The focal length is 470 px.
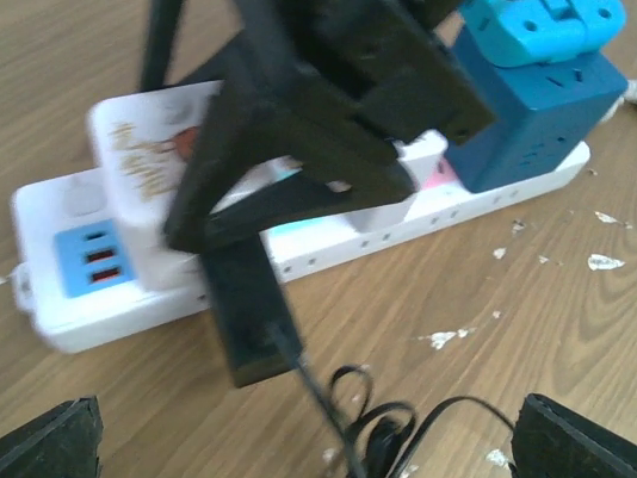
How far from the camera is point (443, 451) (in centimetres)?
20.5

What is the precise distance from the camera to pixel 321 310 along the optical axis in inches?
9.15

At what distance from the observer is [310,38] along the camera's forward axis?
0.327 ft

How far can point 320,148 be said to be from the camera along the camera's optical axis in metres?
0.111

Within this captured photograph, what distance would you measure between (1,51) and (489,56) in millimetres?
295

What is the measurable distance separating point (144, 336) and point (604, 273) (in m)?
0.251

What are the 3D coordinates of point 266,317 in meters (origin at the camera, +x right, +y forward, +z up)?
(-0.017, 0.155, -0.026)

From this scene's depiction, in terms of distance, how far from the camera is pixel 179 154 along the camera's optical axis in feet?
0.519

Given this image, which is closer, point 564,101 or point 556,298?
point 564,101

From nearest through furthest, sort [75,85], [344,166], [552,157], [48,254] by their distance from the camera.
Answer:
[344,166], [48,254], [552,157], [75,85]

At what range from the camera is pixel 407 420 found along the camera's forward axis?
209 mm

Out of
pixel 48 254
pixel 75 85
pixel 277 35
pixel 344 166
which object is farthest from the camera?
pixel 75 85

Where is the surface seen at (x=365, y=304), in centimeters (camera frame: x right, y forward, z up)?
(2.4, 23.8, -3.3)

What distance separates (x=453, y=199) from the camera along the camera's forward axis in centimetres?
24.5

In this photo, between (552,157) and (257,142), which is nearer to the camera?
(257,142)

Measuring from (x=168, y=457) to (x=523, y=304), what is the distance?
0.191 m

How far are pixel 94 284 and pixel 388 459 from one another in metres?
0.135

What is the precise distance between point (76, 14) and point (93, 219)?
0.202 metres

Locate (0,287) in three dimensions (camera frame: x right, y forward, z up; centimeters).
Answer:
(-15.2, 21.5, -2.3)

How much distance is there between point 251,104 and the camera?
98 millimetres

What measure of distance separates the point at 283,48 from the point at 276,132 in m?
0.017

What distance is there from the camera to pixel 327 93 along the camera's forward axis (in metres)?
0.097
